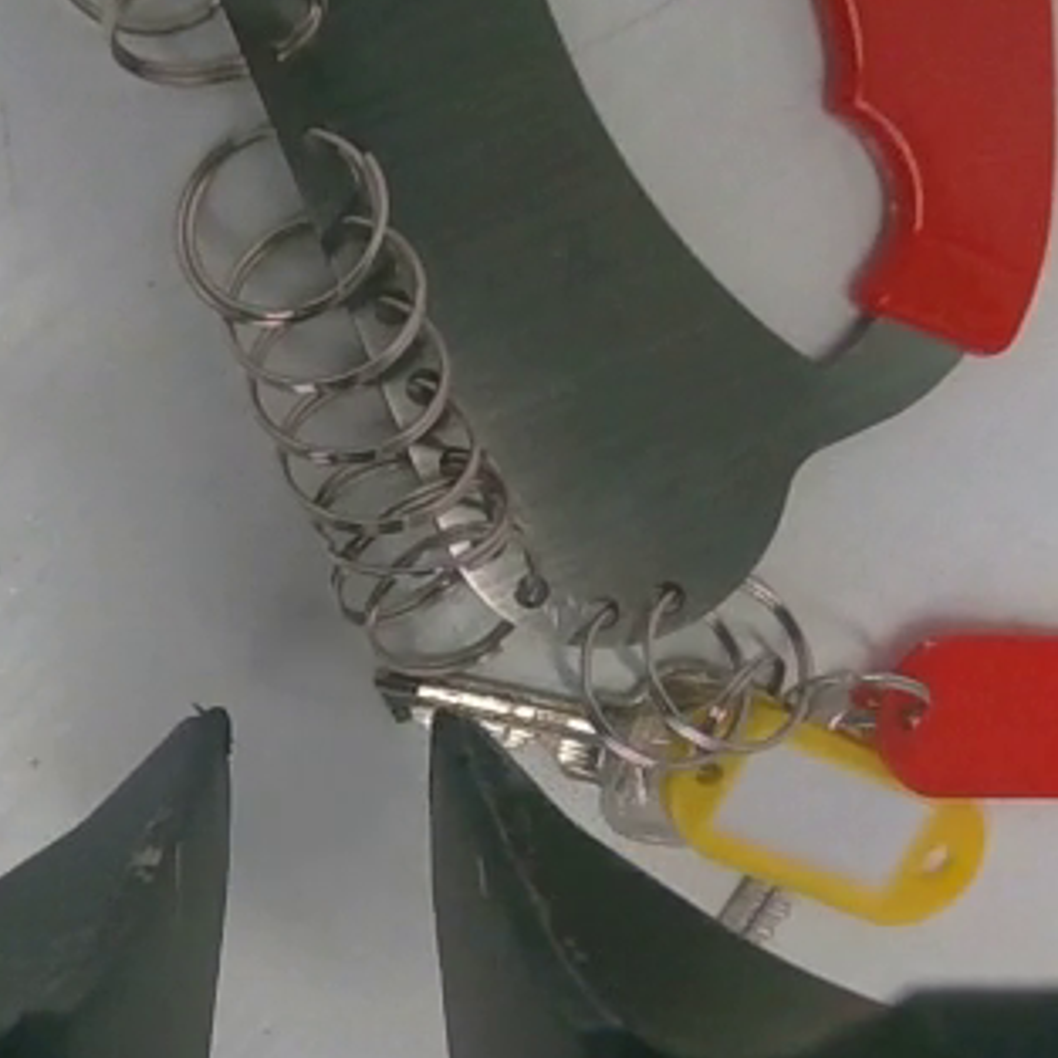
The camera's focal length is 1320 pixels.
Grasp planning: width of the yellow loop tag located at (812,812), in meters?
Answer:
0.022
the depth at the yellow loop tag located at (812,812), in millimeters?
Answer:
178
